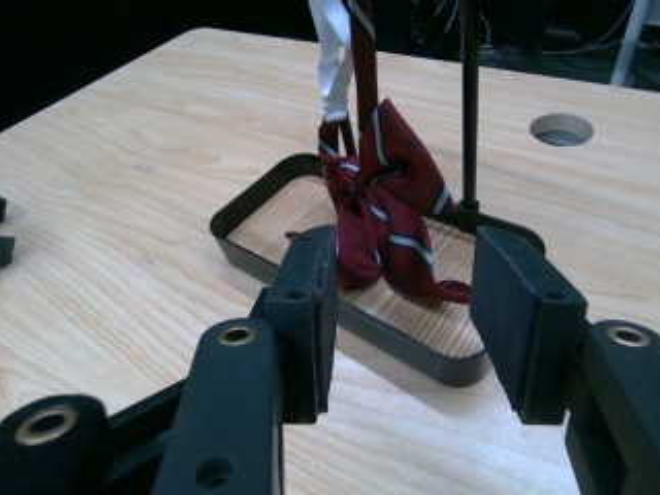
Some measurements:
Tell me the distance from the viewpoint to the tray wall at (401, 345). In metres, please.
about 0.225 metres
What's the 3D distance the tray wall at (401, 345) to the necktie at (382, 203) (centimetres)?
about 7.4 centimetres
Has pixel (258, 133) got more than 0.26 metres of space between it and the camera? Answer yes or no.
yes
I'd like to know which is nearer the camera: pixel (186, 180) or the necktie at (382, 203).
the necktie at (382, 203)
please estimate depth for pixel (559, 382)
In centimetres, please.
about 7.3 centimetres
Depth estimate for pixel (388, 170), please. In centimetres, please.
about 22.1 centimetres
